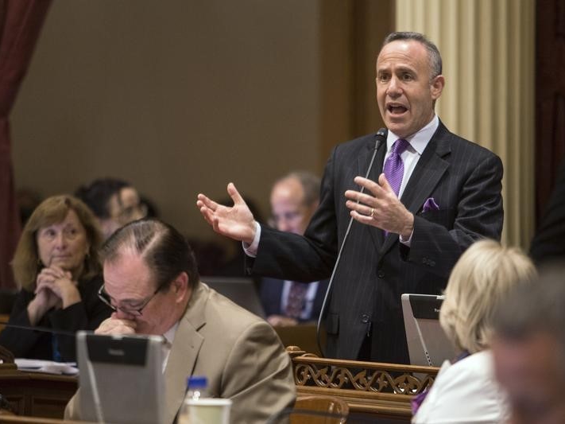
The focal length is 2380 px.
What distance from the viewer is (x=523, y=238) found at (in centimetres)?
1107

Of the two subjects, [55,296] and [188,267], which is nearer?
[188,267]

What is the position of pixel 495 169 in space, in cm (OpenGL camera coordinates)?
(67, 14, -753)

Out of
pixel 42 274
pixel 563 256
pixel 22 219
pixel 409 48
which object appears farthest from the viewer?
pixel 22 219

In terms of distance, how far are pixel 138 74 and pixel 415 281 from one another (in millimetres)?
12856

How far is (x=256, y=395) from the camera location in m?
5.91

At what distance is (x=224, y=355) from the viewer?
602 cm

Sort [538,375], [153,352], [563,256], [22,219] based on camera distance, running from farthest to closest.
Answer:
[22,219] → [563,256] → [153,352] → [538,375]

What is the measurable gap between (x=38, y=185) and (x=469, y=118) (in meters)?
9.25

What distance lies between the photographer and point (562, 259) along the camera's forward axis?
6041 mm

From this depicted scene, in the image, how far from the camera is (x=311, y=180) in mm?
14062

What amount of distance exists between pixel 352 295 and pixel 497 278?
99.9 inches

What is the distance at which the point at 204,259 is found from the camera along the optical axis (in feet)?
61.7

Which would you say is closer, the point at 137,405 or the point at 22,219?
the point at 137,405

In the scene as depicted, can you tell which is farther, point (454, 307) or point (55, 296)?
point (55, 296)

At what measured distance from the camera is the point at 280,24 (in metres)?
19.4

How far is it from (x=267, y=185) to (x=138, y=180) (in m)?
1.20

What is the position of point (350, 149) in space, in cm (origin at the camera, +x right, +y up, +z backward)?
(23, 21, -804)

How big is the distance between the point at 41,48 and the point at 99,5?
638 millimetres

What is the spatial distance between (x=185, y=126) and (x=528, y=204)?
9.41 meters

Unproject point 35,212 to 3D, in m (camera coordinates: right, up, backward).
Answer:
(-1.10, 0.00, -10.62)

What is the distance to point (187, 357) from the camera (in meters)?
6.13

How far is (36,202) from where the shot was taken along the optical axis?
720 inches
